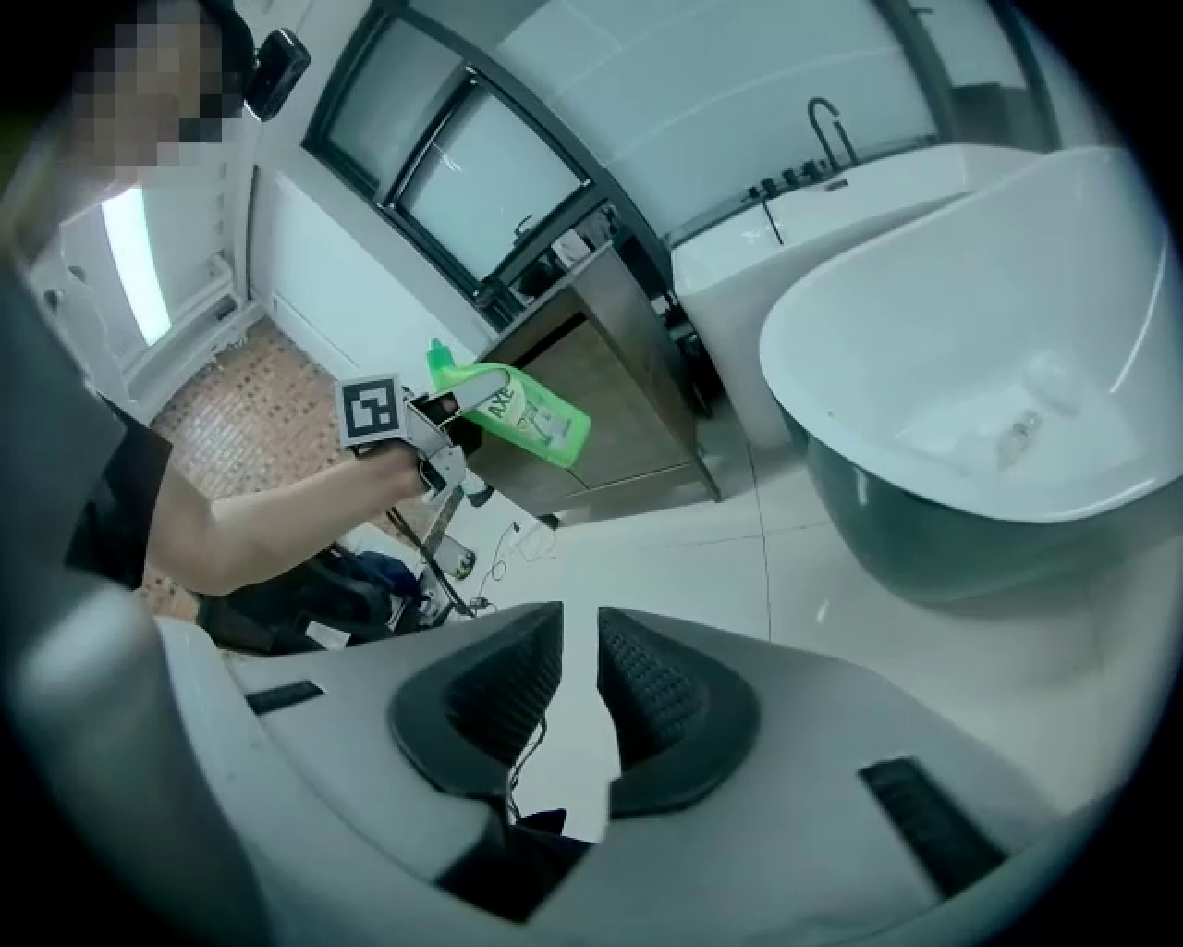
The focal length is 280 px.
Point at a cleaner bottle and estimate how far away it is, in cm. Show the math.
Location: (524, 413)
Edge pixels: (427, 360), (584, 442)
Span in the image = sqrt((584 - 427)^2 + (442 - 360)^2) = 177 px
True span: about 22.6 cm
Depth = focal length * true span / span in the image = 280 * 22.6 / 177 = 35.8 cm
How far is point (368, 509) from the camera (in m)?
0.26
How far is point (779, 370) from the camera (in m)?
0.32
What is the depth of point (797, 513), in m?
0.64
